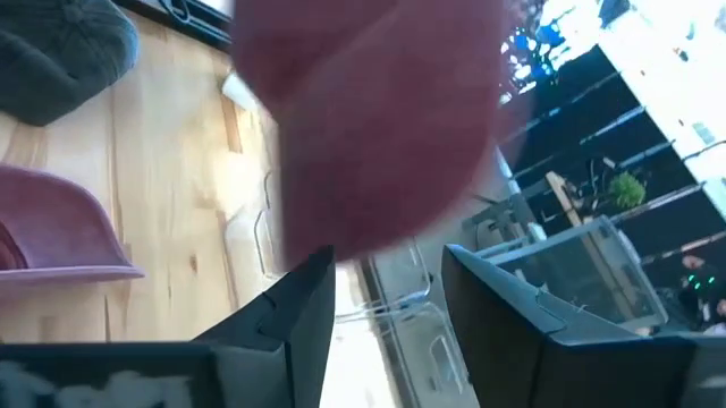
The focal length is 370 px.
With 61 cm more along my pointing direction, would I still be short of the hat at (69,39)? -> No
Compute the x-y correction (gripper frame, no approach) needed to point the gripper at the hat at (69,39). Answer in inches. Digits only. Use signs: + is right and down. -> (-11.3, -3.1)
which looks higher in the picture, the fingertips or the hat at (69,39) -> The hat at (69,39)
